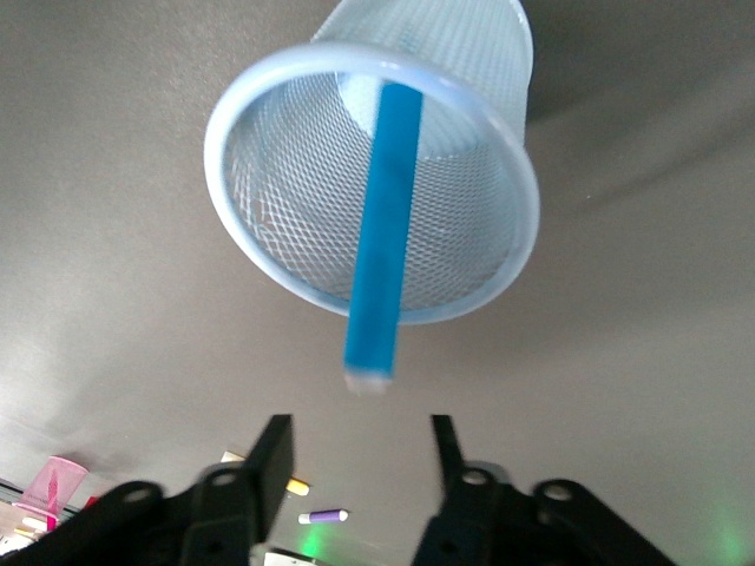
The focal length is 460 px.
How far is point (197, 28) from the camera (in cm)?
19.7
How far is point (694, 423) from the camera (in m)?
0.329
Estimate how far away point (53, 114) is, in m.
0.252
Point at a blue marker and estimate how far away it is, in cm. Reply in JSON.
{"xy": [381, 252], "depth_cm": 13.4}
